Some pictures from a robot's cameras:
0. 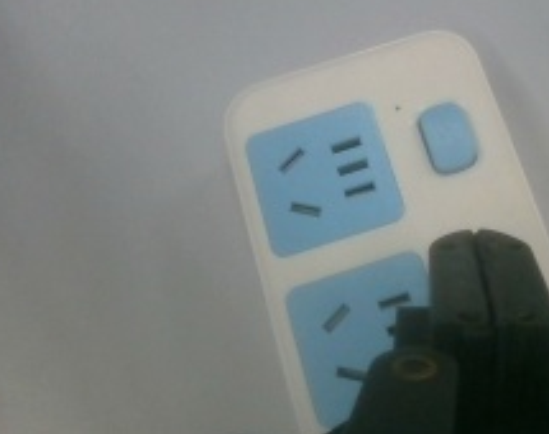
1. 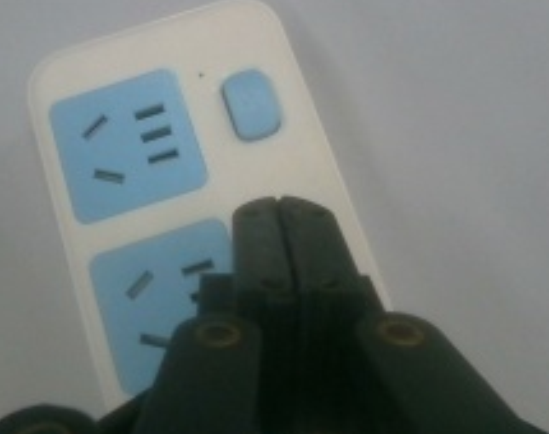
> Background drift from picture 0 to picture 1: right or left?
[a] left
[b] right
[a]
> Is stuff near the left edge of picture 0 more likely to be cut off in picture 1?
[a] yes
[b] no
[a]
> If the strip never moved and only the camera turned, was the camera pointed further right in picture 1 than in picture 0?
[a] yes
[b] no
[a]
